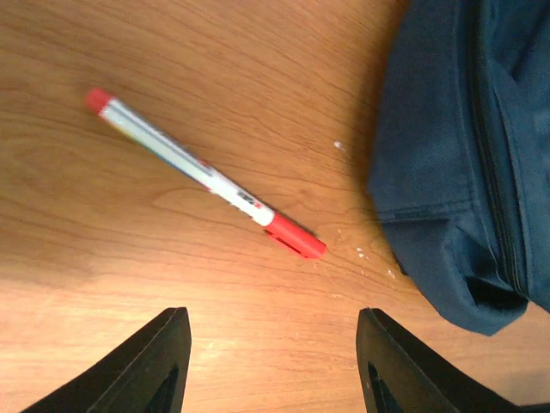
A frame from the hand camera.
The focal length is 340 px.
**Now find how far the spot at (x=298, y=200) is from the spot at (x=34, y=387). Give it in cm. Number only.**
15.1

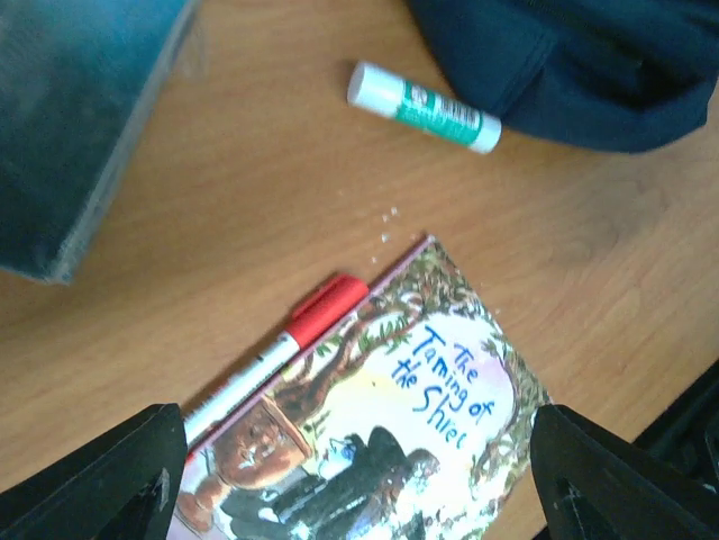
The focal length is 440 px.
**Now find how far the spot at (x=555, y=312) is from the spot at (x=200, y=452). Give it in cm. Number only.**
21.3

